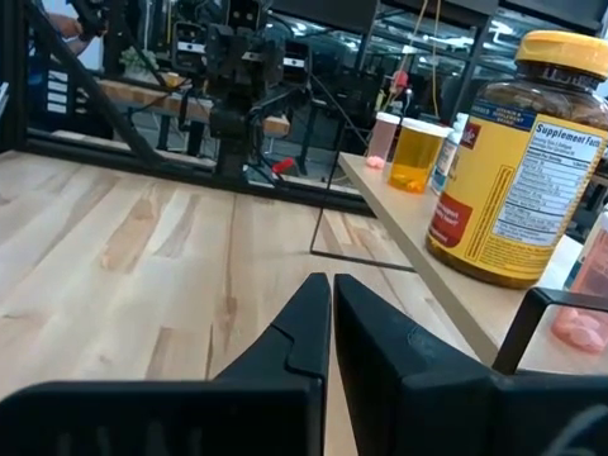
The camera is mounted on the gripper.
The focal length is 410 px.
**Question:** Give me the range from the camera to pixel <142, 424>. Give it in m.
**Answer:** It's about 0.036 m away.

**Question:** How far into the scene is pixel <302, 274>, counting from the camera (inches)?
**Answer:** 20.4 in.

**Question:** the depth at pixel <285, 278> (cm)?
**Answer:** Around 50.1 cm.

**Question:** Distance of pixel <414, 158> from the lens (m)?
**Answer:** About 0.402 m from the camera.

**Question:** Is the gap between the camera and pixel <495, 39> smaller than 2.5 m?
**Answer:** Nope

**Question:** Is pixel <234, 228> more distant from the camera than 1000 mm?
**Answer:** Nope

